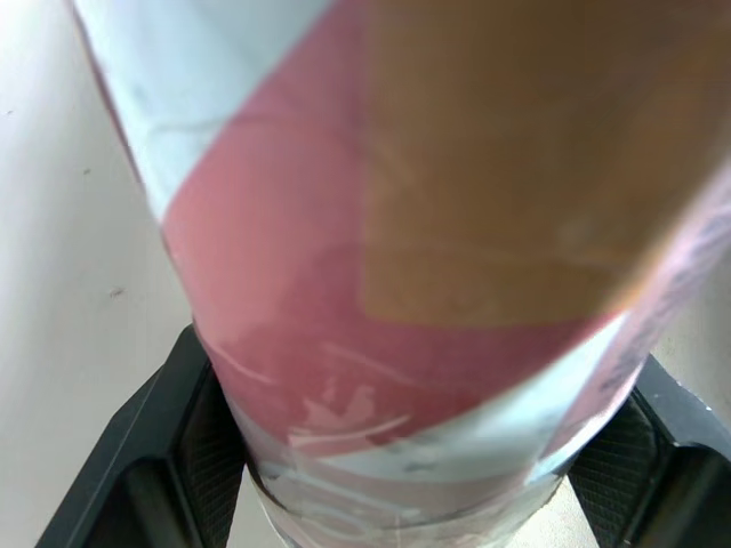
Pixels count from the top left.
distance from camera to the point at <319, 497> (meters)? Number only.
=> 0.064
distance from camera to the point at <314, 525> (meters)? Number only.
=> 0.070
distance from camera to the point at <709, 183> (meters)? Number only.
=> 0.064
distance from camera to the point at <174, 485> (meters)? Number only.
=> 0.060
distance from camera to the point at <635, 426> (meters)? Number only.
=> 0.062
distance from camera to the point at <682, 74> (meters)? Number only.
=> 0.045
